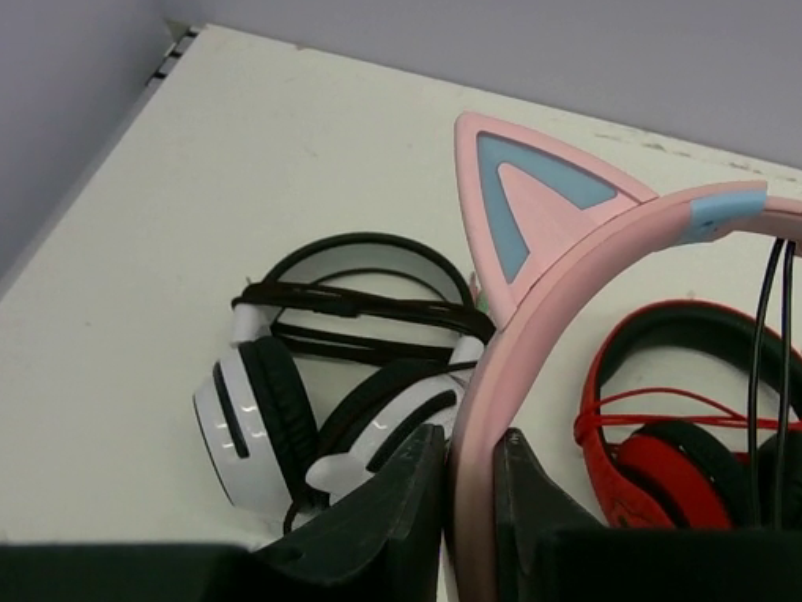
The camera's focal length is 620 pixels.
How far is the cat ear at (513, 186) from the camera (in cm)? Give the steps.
Real span ≈ 4.0 cm
Opposite edges: (457, 120), (567, 249)
Apparent span = √((567 − 457)² + (249 − 120)²) = 170 px
Depth = focal length × real span / apparent span = 620 × 4.0 / 170 = 14.6 cm
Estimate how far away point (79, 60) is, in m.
0.478
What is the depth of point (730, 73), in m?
0.470
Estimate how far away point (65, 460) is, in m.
0.372
